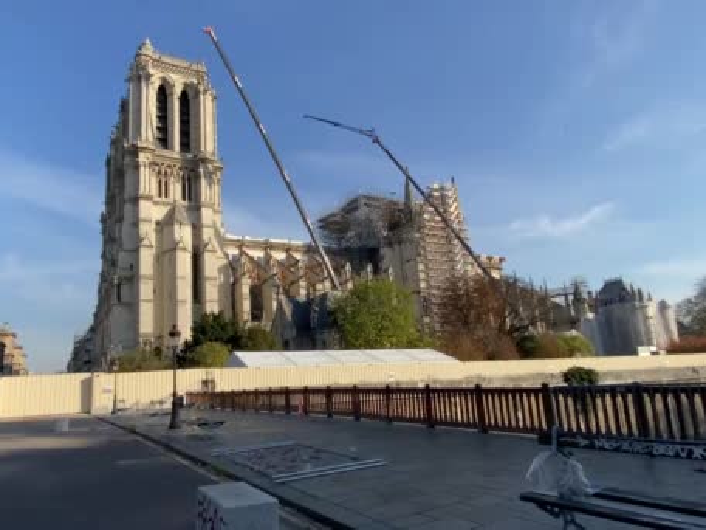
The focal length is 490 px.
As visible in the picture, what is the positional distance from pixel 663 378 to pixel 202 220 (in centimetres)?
4614

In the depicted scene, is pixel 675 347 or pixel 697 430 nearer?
pixel 697 430

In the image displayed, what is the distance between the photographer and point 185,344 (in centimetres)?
4441

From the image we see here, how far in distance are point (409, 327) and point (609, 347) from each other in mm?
42787

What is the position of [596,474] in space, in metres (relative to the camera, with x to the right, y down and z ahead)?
(2.89, 2.51, 6.18)

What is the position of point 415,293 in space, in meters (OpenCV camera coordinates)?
(8.01, 3.73, 65.29)

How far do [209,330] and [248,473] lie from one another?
38102 mm

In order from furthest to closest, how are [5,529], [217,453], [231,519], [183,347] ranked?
[183,347], [217,453], [5,529], [231,519]

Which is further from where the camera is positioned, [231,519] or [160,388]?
[160,388]

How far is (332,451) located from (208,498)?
473 centimetres

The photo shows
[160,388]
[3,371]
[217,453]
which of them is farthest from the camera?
[3,371]

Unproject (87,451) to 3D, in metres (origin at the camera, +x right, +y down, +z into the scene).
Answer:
(-6.00, 4.22, 10.66)

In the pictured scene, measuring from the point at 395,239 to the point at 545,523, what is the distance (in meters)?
67.2

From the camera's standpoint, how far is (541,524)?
172 inches

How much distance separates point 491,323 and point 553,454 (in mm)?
48875

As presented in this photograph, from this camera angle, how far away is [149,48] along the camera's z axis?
58.1 metres

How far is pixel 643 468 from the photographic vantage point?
644cm

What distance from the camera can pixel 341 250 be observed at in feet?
246

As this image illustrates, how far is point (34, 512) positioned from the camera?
551 centimetres

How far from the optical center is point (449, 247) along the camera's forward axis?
70.2 m

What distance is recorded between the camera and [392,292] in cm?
4679

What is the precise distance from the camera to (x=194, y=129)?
60.4 m
